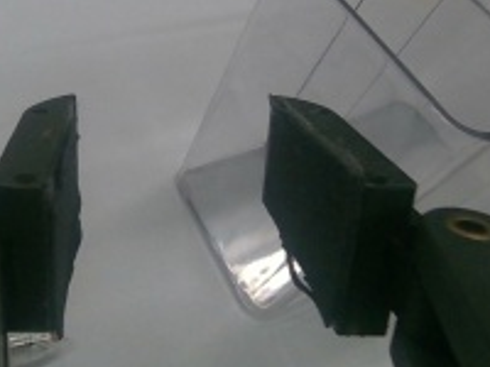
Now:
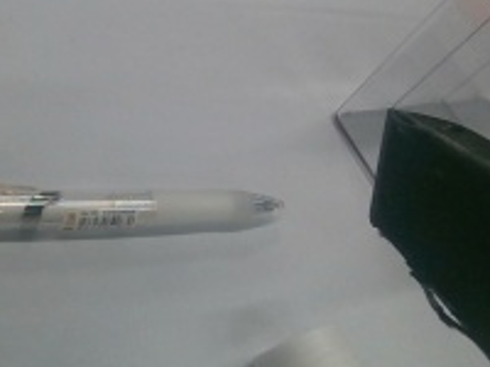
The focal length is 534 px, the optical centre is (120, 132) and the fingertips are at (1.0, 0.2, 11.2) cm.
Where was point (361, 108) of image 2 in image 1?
[208, 160]
